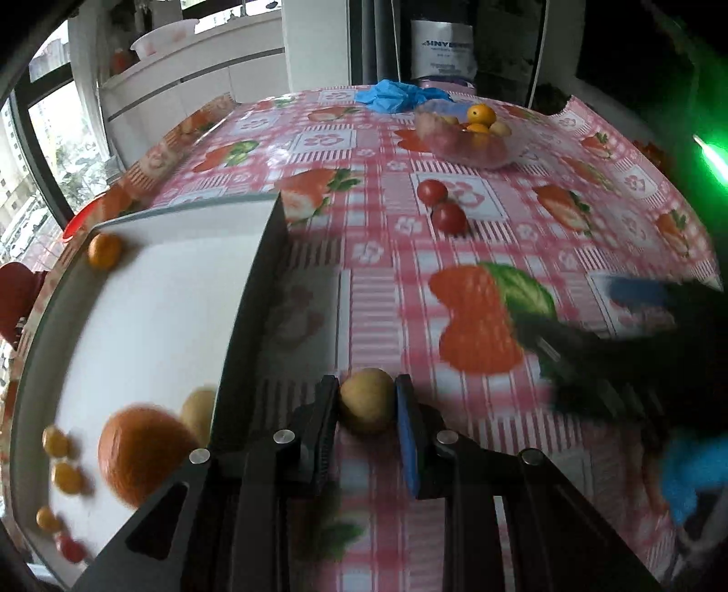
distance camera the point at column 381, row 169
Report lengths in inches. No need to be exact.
9
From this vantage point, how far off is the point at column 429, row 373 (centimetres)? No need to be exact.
13
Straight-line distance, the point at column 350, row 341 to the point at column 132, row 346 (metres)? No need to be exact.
0.15
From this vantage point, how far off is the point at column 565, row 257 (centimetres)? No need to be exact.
18
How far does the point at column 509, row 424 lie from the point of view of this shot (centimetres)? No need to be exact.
12
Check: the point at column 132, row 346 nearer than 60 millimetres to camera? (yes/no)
no
